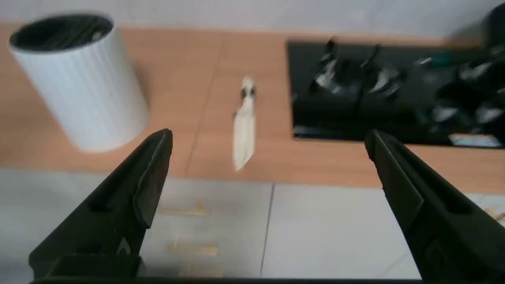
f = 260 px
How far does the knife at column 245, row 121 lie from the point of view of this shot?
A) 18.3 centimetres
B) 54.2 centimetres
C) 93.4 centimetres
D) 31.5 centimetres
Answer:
B
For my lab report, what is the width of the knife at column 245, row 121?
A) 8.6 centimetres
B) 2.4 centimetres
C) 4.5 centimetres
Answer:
C
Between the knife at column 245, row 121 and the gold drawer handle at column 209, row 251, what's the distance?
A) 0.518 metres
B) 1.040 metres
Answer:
A
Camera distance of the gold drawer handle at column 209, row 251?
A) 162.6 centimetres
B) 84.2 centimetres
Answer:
B
